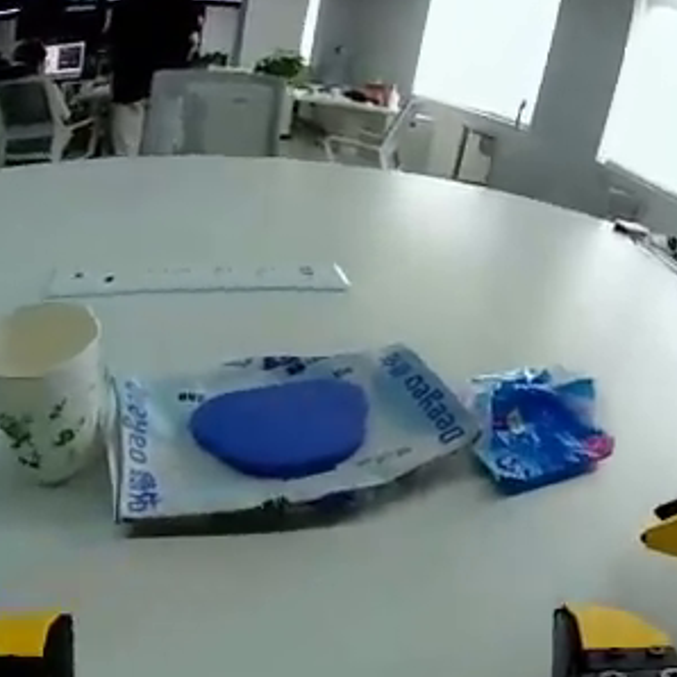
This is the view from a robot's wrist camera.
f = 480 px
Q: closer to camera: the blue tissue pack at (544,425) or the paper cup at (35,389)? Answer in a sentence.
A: Between the blue tissue pack at (544,425) and the paper cup at (35,389), the lens is nearest to the paper cup.
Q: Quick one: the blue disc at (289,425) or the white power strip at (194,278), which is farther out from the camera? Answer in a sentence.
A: Looking at the white power strip at (194,278) and the blue disc at (289,425), the one further back is the white power strip.
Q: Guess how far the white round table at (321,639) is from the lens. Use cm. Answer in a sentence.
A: The white round table at (321,639) has a depth from the camera of 19.8 cm.
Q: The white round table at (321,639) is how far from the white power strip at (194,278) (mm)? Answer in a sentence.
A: distance from the white power strip at (194,278) to the white round table at (321,639) is roughly 349 mm
